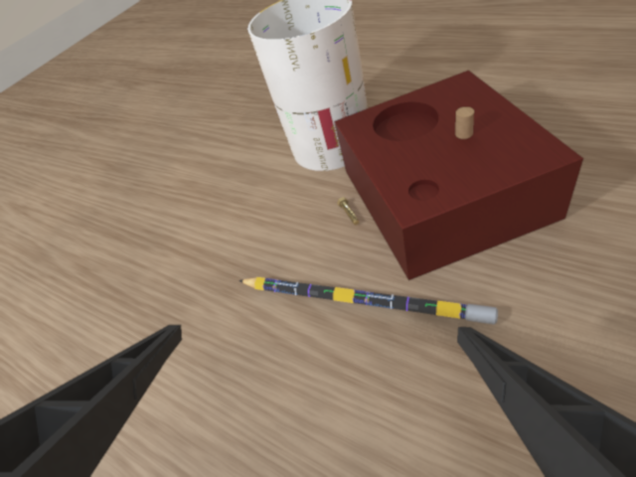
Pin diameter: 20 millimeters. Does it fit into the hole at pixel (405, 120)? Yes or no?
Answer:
Yes.
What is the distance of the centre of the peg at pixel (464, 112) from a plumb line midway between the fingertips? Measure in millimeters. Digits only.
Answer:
144
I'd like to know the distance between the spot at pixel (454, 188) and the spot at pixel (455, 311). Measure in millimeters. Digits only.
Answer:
59
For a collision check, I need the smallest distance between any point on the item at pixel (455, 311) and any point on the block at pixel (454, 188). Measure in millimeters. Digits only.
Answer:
12
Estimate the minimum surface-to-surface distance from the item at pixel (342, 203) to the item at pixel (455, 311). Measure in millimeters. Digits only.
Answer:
47
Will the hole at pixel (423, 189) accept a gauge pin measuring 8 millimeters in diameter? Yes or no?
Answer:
Yes.
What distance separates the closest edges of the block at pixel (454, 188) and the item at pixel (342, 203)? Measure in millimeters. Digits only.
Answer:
9
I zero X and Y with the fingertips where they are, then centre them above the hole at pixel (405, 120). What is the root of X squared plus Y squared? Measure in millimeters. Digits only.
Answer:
153
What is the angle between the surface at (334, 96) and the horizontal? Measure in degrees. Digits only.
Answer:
89
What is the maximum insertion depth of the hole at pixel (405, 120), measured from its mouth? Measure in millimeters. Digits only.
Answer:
7
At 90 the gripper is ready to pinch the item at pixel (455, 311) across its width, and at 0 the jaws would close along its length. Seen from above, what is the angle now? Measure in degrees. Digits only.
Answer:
17
